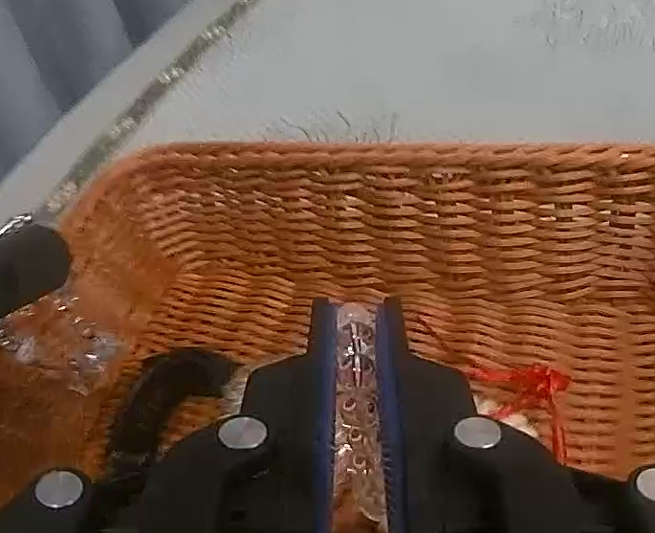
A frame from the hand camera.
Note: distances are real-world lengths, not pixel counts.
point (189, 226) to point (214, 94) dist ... 19.9cm
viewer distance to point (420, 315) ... 24.3cm
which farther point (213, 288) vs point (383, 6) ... Point (383, 6)
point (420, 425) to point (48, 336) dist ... 20.1cm
